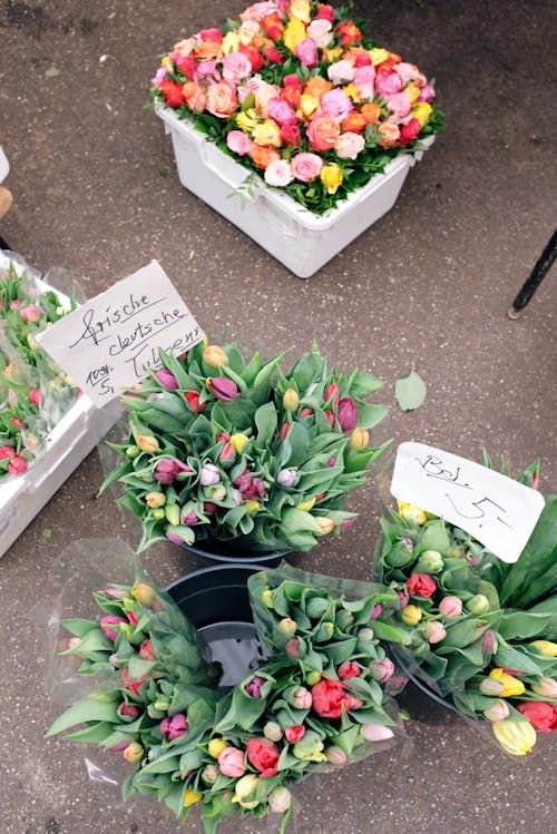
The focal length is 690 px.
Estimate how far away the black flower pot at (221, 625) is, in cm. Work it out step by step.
Opposite edges: (222, 564), (222, 687)
Real size ~ 19.8 cm
Apparent size = 687 - 564 = 123 px
Distance = focal length * real size / apparent size = 690 * 19.8 / 123 = 111.1 cm
